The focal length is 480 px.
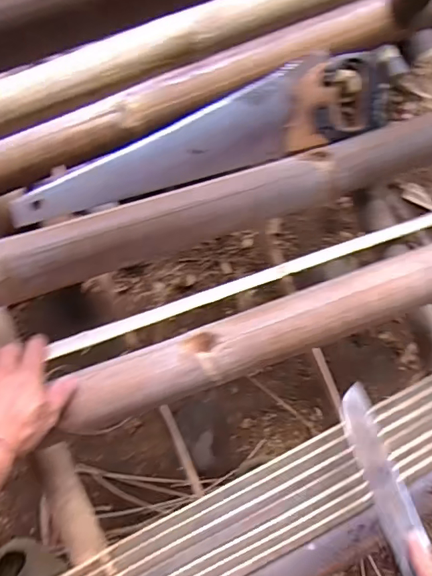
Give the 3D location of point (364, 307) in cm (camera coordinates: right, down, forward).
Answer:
(16.6, 2.1, 53.0)

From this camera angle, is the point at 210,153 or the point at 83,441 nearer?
the point at 210,153

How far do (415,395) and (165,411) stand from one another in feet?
1.101

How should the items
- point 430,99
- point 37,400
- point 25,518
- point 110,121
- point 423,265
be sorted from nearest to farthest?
point 37,400
point 423,265
point 110,121
point 25,518
point 430,99

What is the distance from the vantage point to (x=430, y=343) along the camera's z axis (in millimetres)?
654

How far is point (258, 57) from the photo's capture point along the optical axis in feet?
2.056

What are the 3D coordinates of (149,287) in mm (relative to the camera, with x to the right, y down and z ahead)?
(-128, -1, 916)

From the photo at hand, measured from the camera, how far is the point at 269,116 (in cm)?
61.7

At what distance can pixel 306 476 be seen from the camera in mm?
624

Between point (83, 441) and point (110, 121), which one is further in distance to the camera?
point (83, 441)

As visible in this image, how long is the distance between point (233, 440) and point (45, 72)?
724mm

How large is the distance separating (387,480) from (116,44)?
522 mm

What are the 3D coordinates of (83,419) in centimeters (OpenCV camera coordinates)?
(-14.1, 14.0, 51.1)

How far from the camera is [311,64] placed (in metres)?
0.628

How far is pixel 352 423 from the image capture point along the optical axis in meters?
0.548

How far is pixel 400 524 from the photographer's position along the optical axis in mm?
477

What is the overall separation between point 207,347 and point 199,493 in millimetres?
222

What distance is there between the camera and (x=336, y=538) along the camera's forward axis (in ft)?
2.013

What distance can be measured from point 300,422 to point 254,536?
0.357 meters

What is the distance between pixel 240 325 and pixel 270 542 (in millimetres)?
298

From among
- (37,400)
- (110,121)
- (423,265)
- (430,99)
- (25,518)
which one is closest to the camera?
(37,400)

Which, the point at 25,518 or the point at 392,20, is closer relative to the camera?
the point at 392,20

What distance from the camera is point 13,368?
18.49 inches
